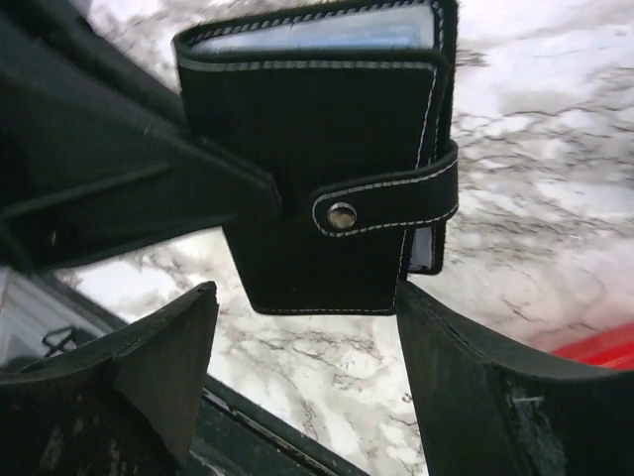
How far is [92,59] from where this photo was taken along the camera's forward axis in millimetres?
118

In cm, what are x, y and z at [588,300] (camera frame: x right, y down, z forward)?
(20.0, 4.5, 28.6)

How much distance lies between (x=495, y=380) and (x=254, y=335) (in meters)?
0.38

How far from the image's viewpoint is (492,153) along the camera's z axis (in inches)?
12.47

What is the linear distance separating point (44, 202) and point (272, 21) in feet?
0.28

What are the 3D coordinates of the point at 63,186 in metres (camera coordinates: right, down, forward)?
(-0.078, -0.016, 0.118)

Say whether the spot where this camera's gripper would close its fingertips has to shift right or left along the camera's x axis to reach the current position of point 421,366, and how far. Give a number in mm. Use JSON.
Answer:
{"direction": "right", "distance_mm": 35}

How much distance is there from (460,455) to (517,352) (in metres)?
0.02

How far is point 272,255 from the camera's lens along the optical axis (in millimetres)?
148

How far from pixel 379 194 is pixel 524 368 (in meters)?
0.07

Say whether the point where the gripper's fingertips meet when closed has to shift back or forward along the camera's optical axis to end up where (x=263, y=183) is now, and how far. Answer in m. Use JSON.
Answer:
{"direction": "back", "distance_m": 0.025}

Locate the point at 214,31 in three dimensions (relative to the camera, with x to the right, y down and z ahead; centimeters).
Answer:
(-3.0, -6.0, 10.9)

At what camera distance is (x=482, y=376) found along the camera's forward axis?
68mm

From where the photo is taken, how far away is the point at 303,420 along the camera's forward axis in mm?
388

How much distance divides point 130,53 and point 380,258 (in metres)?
0.52

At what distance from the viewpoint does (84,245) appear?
0.419 feet

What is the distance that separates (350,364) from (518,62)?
0.30 meters

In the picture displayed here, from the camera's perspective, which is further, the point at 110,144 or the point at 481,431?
the point at 110,144

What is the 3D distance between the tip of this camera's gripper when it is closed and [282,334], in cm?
26.5

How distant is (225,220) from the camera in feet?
0.43

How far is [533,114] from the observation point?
30.4 cm

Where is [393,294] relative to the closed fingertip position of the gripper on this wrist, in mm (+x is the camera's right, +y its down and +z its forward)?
(36, 2, 11)

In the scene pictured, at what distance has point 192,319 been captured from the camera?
0.391ft

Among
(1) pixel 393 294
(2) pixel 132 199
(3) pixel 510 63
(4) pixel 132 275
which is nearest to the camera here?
(2) pixel 132 199

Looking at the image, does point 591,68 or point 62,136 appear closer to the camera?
point 62,136

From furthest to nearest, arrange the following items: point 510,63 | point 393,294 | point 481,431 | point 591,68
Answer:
point 510,63 → point 591,68 → point 393,294 → point 481,431
